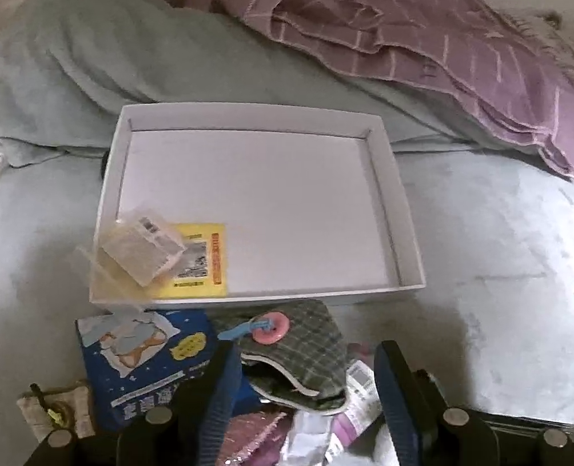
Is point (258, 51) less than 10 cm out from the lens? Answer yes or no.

No

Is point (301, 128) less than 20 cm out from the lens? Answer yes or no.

No

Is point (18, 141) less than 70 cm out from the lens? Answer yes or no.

Yes

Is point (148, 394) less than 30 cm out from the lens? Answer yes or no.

Yes

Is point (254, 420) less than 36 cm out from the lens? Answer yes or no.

Yes

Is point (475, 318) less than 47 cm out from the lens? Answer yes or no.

Yes

